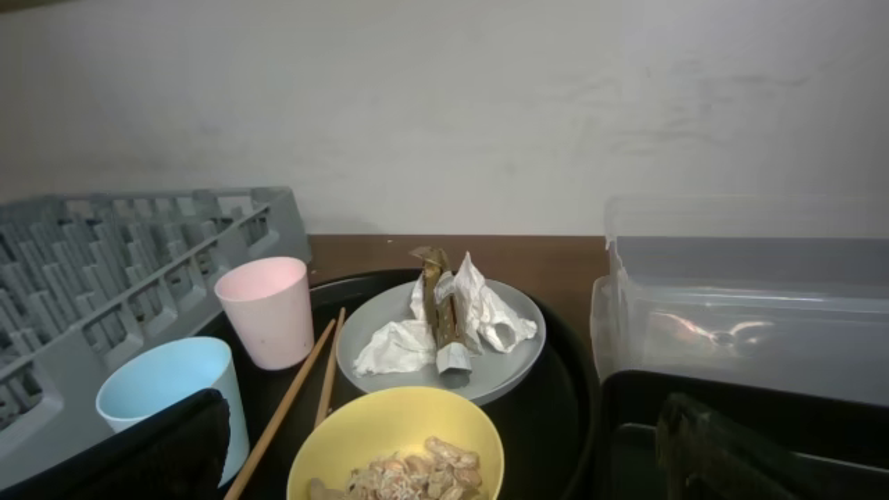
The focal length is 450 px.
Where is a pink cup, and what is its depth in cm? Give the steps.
Location: (285, 342)
Opposite edges: (251, 262), (300, 360)
Apparent span = √((300 − 251)² + (360 − 262)²) = 110 px
True span ≈ 10.2 cm
Depth = focal length × true span ÷ apparent span = 450 × 10.2 ÷ 110 = 41.7 cm
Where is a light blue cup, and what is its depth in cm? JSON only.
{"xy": [186, 365], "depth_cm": 31.4}
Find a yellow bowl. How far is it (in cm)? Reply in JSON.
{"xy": [384, 424], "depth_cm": 30.2}
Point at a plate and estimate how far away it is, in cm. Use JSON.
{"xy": [502, 368], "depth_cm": 37.7}
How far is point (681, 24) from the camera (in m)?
0.488
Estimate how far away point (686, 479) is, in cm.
8.4
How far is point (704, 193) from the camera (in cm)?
55.7
